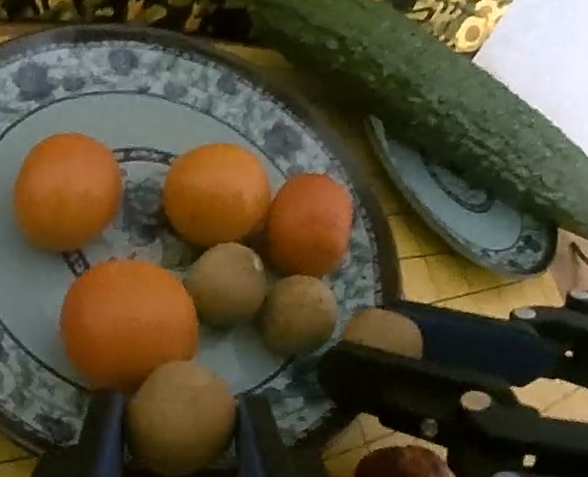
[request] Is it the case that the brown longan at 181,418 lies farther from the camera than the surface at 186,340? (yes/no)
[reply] no
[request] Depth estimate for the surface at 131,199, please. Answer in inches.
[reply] 6.9 inches
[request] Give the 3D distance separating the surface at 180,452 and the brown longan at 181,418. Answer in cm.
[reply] 0.8 centimeters
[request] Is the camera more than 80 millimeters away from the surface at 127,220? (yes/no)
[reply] yes
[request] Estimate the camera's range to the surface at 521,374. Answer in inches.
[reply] 5.7 inches
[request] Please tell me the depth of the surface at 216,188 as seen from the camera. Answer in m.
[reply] 0.161 meters
